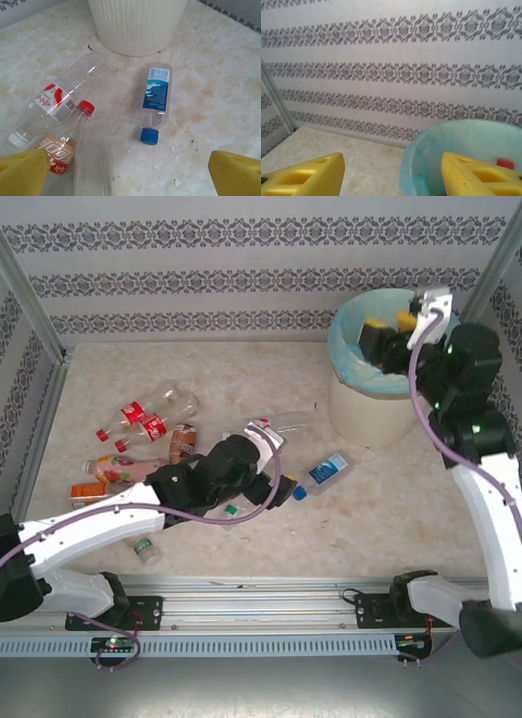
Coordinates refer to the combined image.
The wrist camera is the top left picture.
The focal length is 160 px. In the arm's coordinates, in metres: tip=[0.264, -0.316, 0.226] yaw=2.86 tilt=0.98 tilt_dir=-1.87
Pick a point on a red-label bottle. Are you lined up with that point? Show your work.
Red-label bottle: pixel (53, 99)
Spot straight below the gripper: (125, 180)
Offset right in the image ≈ -0.130 m
Offset up in the image ≈ 0.124 m
Image right, in the arm's axes = (cos(yaw), sin(yaw)) = (cos(2.86), sin(2.86)) = (-0.961, 0.278)
Image up, in the arm's axes = (-sin(yaw), cos(yaw)) = (-0.278, -0.961)
Move = offset right × image right + offset up × image up = -0.130 × (-0.961, 0.278) + 0.124 × (-0.278, -0.961) = (0.090, -0.155) m
New position = tip + move = (0.264, -0.316) + (0.090, -0.155) = (0.354, -0.471) m
Distance to move = √(0.090² + (-0.155)²) = 0.179 m
Lined up (within 0.02 m)? 0.179 ≥ 0.02, so no
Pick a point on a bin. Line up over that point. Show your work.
Bin: pixel (134, 24)
Spot straight below the gripper: (125, 180)
Offset right in the image ≈ 0.014 m
Offset up in the image ≈ 0.269 m
Image right, in the arm's axes = (cos(yaw), sin(yaw)) = (cos(2.86), sin(2.86)) = (-0.961, 0.278)
Image up, in the arm's axes = (-sin(yaw), cos(yaw)) = (-0.278, -0.961)
Move = offset right × image right + offset up × image up = 0.014 × (-0.961, 0.278) + 0.269 × (-0.278, -0.961) = (-0.088, -0.255) m
New position = tip + move = (0.264, -0.316) + (-0.088, -0.255) = (0.176, -0.571) m
Distance to move = √((-0.088)² + (-0.255)²) = 0.270 m
Already lined up (within 0.02 m)? 0.270 ≥ 0.02, so no
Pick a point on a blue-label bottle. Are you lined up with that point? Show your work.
Blue-label bottle: pixel (155, 98)
Spot straight below the gripper: (125, 180)
Offset right in the image ≈ 0.052 m
Offset up in the image ≈ 0.130 m
Image right, in the arm's axes = (cos(yaw), sin(yaw)) = (cos(2.86), sin(2.86)) = (-0.961, 0.278)
Image up, in the arm's axes = (-sin(yaw), cos(yaw)) = (-0.278, -0.961)
Move = offset right × image right + offset up × image up = 0.052 × (-0.961, 0.278) + 0.130 × (-0.278, -0.961) = (-0.086, -0.110) m
New position = tip + move = (0.264, -0.316) + (-0.086, -0.110) = (0.178, -0.426) m
Distance to move = √((-0.086)² + (-0.110)²) = 0.140 m
Lined up (within 0.02 m)? 0.140 ≥ 0.02, so no
